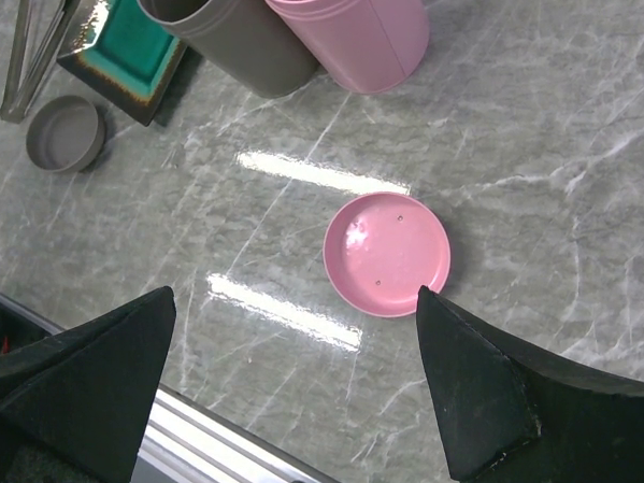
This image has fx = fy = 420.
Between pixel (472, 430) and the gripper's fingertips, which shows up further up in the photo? the gripper's fingertips
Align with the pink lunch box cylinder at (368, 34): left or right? right
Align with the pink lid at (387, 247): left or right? right
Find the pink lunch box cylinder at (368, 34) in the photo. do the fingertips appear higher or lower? lower
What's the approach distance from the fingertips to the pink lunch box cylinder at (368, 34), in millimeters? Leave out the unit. 244
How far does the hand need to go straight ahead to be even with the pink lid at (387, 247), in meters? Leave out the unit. 0.167
